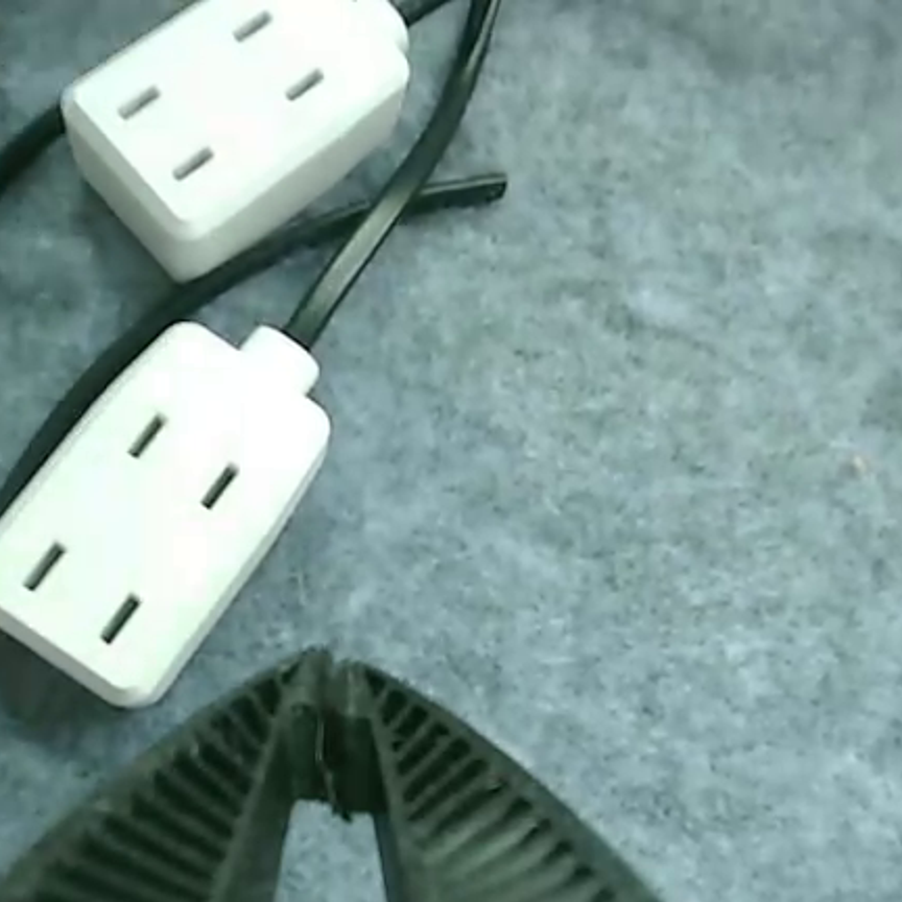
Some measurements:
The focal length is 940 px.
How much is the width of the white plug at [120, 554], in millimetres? 30
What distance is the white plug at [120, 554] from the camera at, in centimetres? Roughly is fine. 12
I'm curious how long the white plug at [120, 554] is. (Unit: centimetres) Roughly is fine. 6
